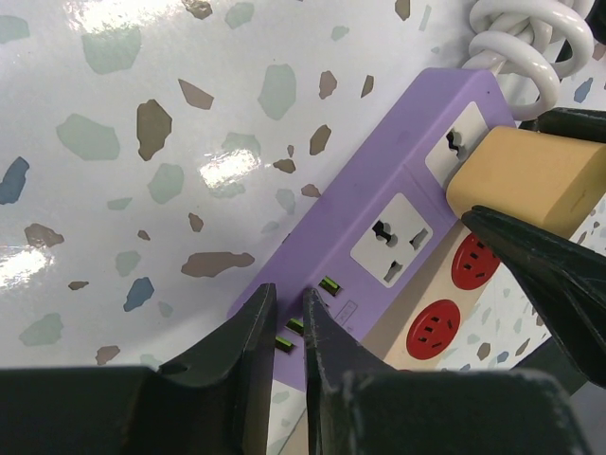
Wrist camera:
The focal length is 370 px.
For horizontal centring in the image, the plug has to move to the left.
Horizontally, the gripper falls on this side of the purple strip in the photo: left
